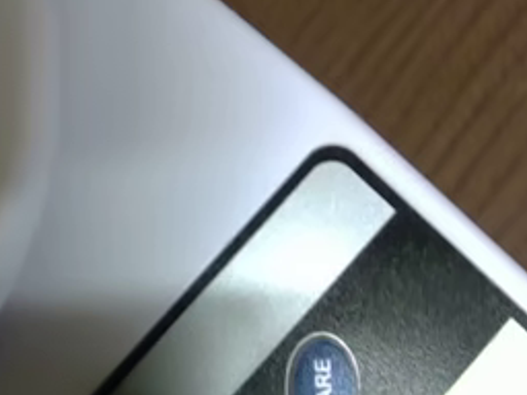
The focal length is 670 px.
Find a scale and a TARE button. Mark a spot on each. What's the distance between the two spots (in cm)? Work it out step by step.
Scale: at (233, 274), depth ≈ 9.8 cm
TARE button: at (324, 389), depth ≈ 9.8 cm
Difference in the image plane ≈ 2.1 cm
Depth difference = 9.8 − 9.8 = 0.0 cm
Total distance = √(difference in the image plane² + depth difference²) = √(2.1² + 0.0²) = 2.1 cm
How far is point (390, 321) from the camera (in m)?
0.099
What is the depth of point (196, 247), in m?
0.098
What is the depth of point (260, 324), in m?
0.098
